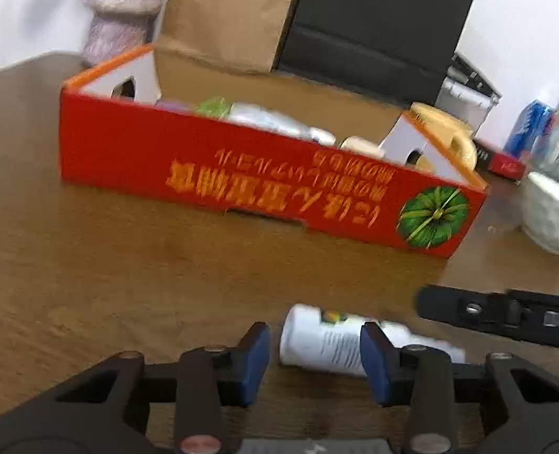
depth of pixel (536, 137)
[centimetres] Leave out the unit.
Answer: 63.5
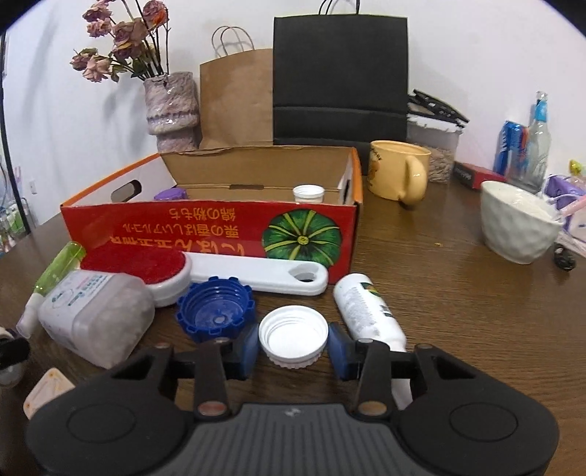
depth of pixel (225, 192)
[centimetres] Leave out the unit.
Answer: 40.6
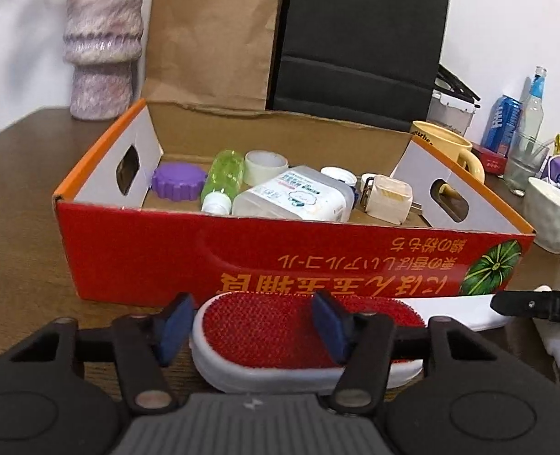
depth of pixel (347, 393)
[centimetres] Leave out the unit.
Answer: 6.3
